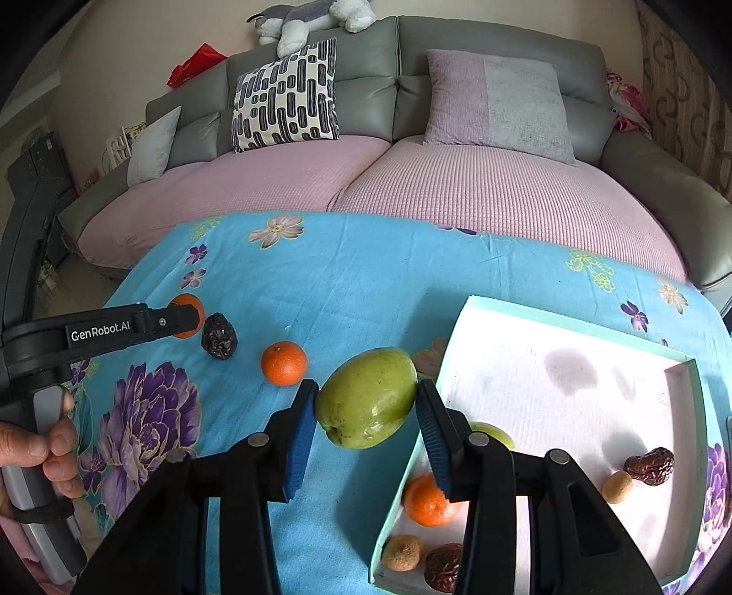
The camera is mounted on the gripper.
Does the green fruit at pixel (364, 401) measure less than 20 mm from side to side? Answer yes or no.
No
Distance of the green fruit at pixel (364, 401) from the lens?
The depth is 104 mm.
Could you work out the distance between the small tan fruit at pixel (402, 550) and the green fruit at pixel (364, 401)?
roughly 108 mm
